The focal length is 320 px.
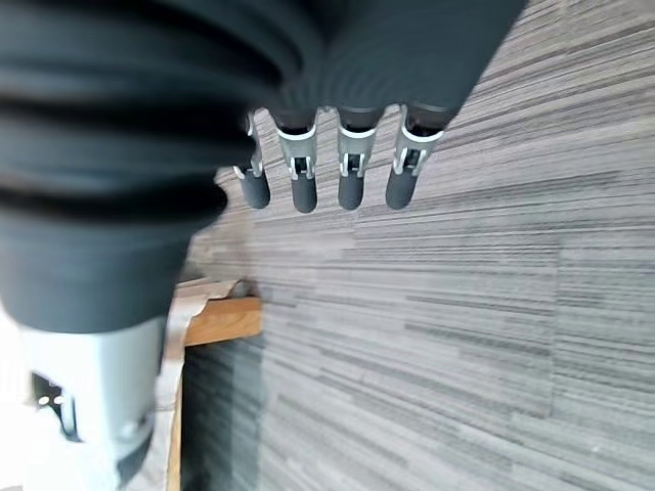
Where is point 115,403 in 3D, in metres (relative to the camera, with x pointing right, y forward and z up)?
(-0.117, 0.192, -0.085)

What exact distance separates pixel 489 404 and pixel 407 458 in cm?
23.9

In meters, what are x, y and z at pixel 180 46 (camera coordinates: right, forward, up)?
(-0.022, 0.054, 0.036)

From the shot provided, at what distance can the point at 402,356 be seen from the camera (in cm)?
72.9

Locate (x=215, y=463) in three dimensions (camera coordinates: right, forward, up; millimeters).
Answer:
(-392, 1317, -824)

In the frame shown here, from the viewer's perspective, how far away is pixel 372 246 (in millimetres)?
786

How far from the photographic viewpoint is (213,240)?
1.341 meters

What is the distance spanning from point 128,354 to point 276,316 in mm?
893

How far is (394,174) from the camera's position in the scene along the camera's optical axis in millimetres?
141

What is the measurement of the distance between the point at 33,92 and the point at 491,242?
66.0cm

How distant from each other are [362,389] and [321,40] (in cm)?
83.6

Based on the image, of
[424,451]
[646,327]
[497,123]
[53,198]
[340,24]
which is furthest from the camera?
[424,451]

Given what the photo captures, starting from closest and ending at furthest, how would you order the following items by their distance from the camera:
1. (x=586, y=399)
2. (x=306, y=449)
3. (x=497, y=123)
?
1. (x=586, y=399)
2. (x=497, y=123)
3. (x=306, y=449)

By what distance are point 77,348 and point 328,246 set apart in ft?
2.502

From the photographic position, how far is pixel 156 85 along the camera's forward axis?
76 mm

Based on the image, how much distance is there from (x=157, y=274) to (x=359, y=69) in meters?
0.104

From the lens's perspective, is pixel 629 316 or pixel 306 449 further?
pixel 306 449

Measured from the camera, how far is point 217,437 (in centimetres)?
131.0

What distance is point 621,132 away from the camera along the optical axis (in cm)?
47.5

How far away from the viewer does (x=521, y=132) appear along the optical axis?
22.37 inches

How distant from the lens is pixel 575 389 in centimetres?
51.4

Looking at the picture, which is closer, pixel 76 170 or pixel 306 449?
pixel 76 170
